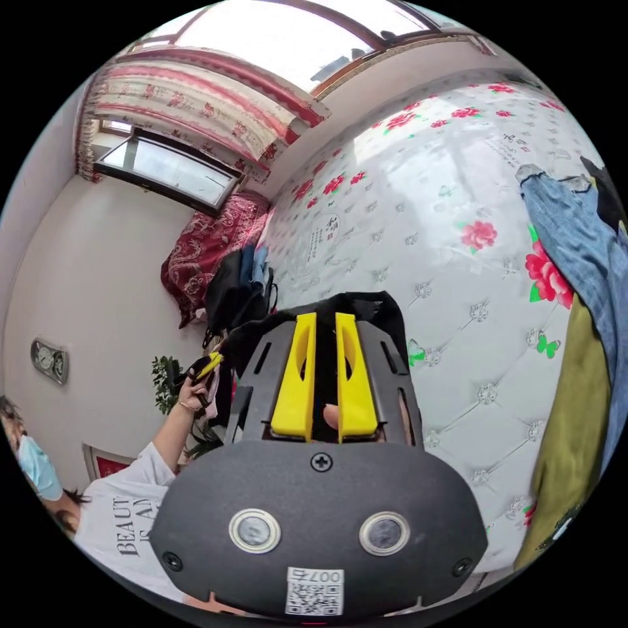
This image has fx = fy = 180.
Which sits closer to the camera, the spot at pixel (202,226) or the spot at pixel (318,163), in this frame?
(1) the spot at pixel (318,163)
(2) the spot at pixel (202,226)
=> 1
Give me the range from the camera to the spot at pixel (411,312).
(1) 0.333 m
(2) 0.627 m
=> 1
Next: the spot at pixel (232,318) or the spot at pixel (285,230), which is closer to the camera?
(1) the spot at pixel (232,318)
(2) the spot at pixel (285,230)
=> 1
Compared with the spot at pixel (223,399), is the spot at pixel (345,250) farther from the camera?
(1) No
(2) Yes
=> 1
